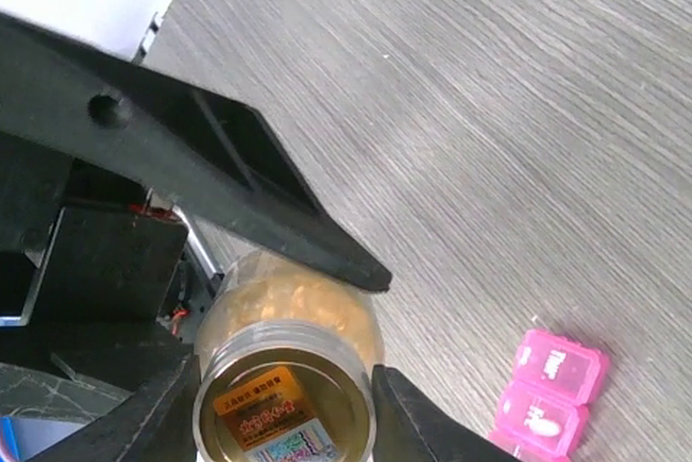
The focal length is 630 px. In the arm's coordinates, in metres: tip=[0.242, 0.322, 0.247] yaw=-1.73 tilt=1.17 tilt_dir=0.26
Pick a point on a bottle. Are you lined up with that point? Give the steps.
Bottle: pixel (290, 336)
Going straight down, the gripper lands at: (283, 374)
Error right in the picture ~ 0.013 m
Error up in the picture ~ 0.007 m
Picture right, in the arm's axes = (cos(yaw), sin(yaw)) = (cos(-1.73), sin(-1.73)) = (-0.159, -0.987)
Picture up, in the arm's axes = (-sin(yaw), cos(yaw)) = (0.987, -0.159)
Move = error right * picture right + error up * picture up = 0.013 * (-0.159, -0.987) + 0.007 * (0.987, -0.159) = (0.005, -0.014) m
Goal = tip + move = (0.242, 0.322) + (0.005, -0.014) = (0.247, 0.308) m
Length of the move = sqrt(0.005**2 + (-0.014)**2) = 0.015 m
Lined up (within 0.02 m)? 0.015 < 0.02, so yes
